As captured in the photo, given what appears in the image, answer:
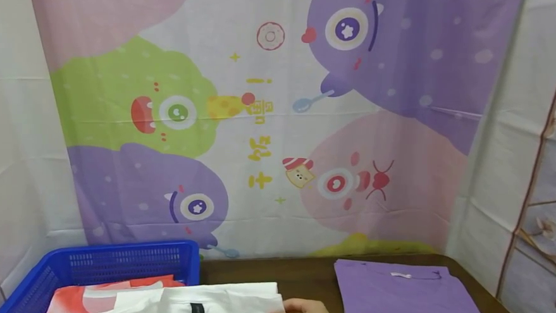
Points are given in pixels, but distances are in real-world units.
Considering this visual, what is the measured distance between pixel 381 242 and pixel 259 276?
0.353 m

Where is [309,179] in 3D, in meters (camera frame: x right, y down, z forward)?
(0.073, 0.063, 0.781)

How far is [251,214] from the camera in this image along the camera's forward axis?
0.800 m

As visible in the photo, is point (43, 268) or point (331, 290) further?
point (331, 290)

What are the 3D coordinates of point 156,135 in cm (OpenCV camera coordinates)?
(-26.9, -5.3, 67.9)

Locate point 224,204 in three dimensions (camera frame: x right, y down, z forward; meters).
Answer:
(-0.132, 0.134, 0.775)

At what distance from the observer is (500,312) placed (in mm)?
705

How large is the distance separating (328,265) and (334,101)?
1.586 ft

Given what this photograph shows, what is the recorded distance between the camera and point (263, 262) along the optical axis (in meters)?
0.872

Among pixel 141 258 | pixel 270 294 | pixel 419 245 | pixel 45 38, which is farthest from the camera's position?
pixel 419 245

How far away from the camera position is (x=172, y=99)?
65.7cm

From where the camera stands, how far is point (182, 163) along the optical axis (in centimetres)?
71.7

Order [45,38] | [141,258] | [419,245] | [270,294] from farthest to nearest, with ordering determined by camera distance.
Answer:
[419,245] > [141,258] > [45,38] > [270,294]

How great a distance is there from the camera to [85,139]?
669 millimetres

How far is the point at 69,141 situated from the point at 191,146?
0.280 m

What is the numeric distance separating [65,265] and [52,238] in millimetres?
99

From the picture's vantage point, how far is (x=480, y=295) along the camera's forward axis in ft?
2.424

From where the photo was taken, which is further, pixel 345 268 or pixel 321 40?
pixel 345 268

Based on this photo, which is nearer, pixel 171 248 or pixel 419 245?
pixel 171 248

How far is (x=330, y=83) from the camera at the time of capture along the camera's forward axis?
698 millimetres

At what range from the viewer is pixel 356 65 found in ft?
2.240

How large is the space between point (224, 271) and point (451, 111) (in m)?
0.674

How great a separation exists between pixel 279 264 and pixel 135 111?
0.573 metres
